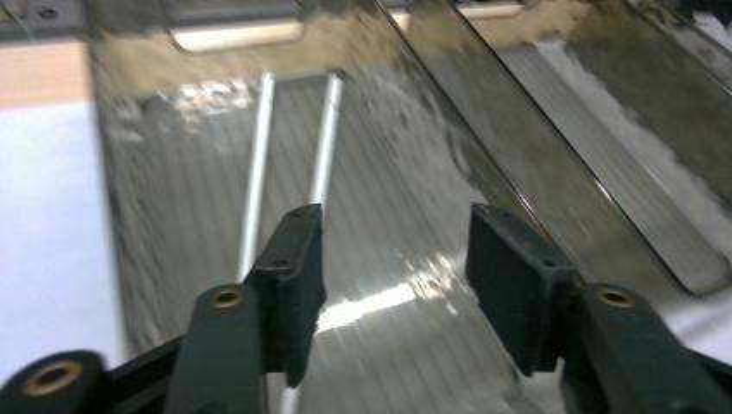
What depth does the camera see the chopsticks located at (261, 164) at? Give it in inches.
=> About 9.1 in.
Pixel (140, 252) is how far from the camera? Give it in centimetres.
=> About 14.5 cm.
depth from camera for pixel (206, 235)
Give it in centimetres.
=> About 20.5 cm.
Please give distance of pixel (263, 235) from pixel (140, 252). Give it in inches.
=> About 2.8 in.
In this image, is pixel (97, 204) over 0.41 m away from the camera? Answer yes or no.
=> No.
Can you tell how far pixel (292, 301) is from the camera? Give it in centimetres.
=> About 7.2 cm.
